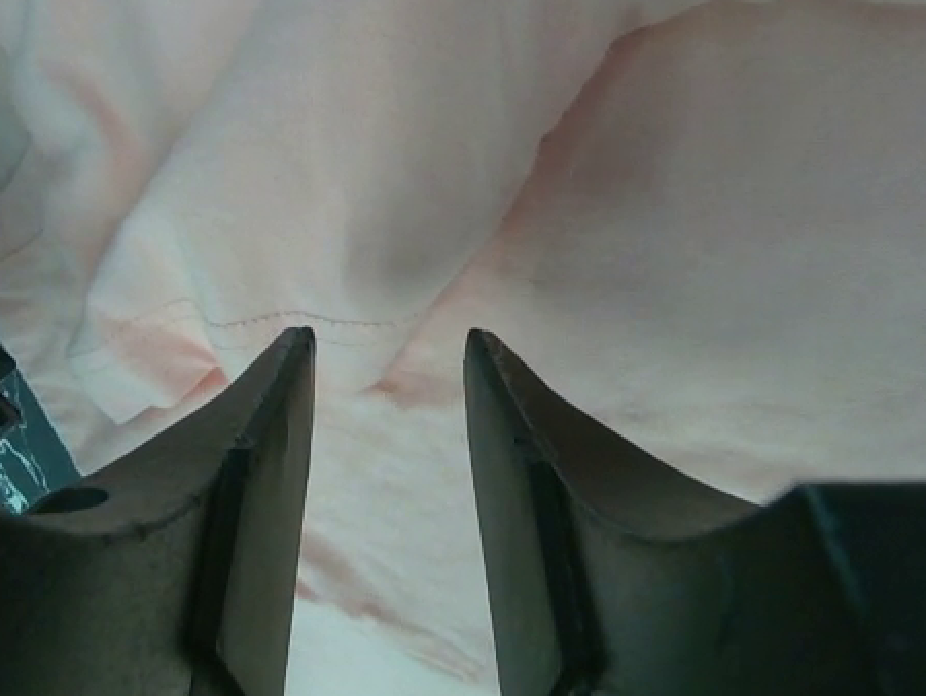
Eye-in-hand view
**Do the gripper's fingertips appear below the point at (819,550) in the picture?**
No.

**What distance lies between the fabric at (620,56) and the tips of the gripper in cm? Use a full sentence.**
Distance from the claw tips to the fabric is estimated at 6.6 cm.

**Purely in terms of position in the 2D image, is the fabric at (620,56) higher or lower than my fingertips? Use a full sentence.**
The fabric at (620,56) is higher in the 2D image.

